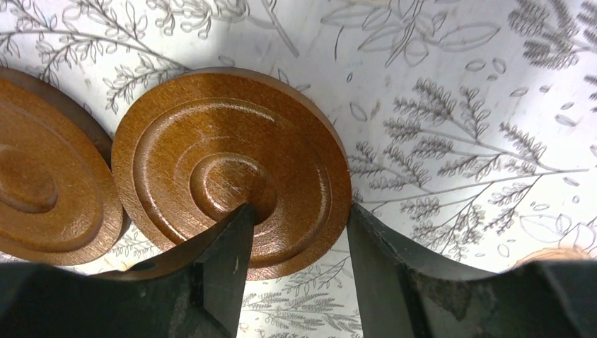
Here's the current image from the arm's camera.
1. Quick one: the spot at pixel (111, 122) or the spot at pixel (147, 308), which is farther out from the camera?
the spot at pixel (111, 122)
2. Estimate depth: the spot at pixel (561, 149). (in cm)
12.8 cm
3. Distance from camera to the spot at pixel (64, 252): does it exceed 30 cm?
no
